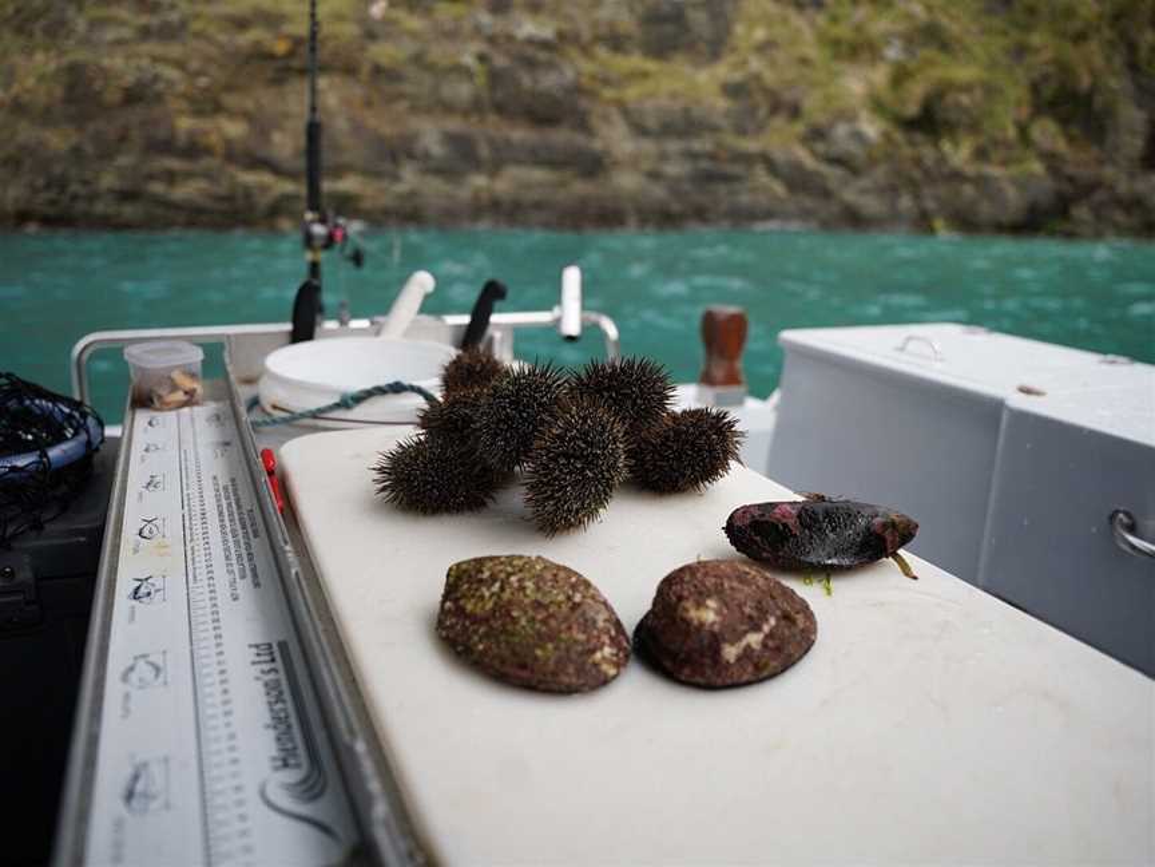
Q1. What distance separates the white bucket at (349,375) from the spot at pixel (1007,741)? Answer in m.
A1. 1.03 meters

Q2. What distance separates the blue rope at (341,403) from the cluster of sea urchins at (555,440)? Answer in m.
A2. 0.45 meters

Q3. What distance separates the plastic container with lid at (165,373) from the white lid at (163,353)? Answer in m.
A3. 0.05 meters

